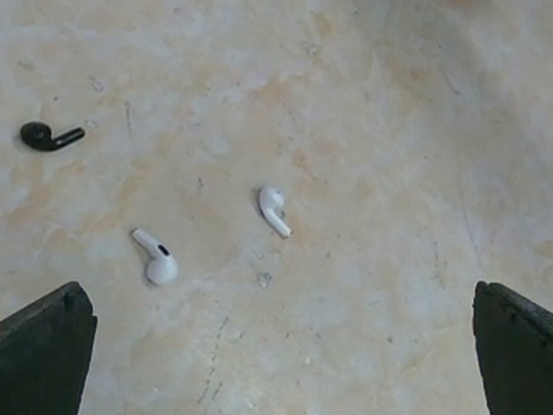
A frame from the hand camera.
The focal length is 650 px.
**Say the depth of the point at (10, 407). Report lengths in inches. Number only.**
4.1

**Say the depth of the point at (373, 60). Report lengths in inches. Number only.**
18.5

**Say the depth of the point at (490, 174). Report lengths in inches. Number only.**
19.1

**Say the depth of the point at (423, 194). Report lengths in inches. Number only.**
17.6

